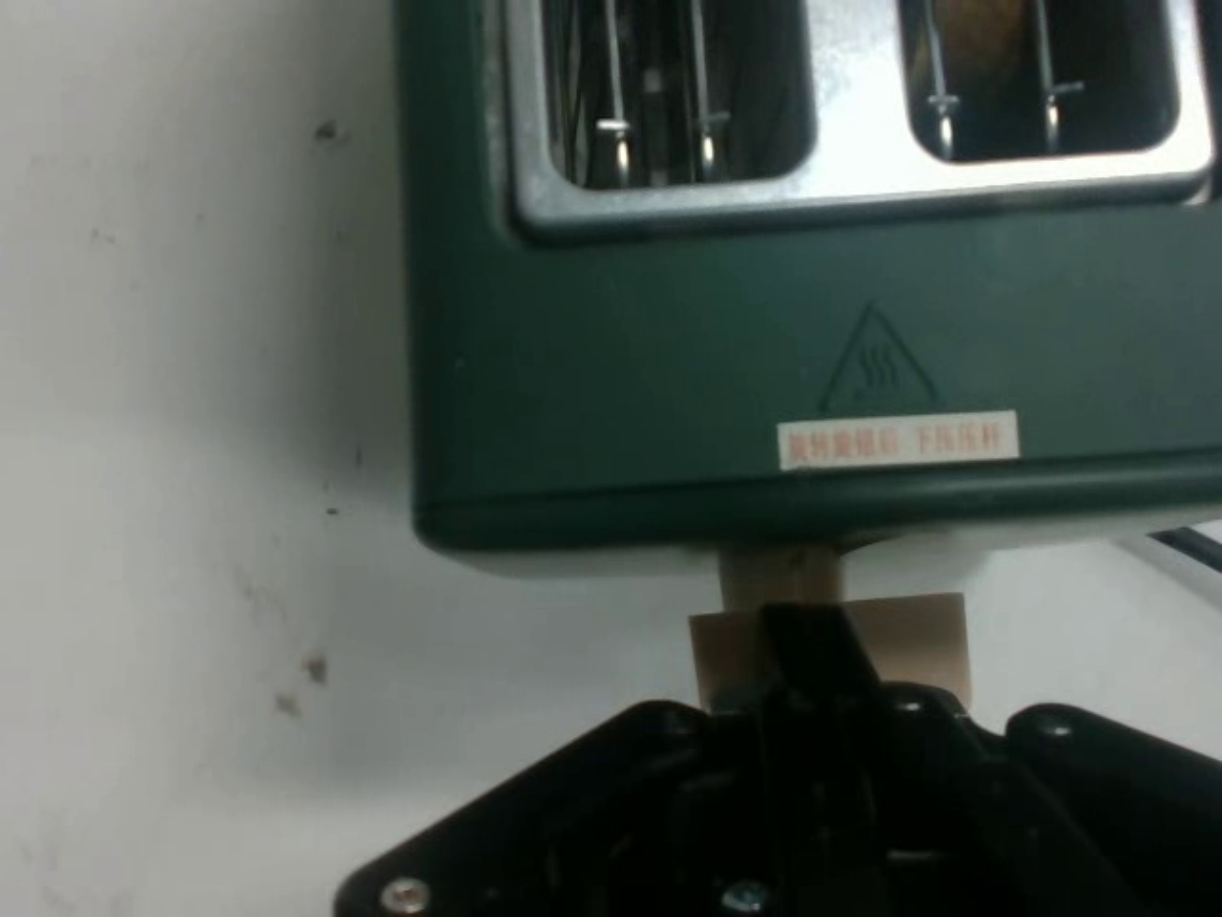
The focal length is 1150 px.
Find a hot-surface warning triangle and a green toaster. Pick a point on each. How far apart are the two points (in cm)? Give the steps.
Hot-surface warning triangle: pixel (879, 360), depth: about 15.6 cm
Green toaster: pixel (766, 413), depth: about 15.5 cm
Gap in the image plane: about 1.7 cm
Depth gap = 15.6 - 15.5 = 0.1 cm
Straight-line distance = sqrt(gap in the image plane^2 + depth gap^2) = sqrt(1.7^2 + 0.1^2) = 1.7 cm
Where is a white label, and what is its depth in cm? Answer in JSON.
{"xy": [896, 442], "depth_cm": 15.5}
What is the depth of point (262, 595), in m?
0.316
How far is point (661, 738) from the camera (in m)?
0.131
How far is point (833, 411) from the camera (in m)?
0.155
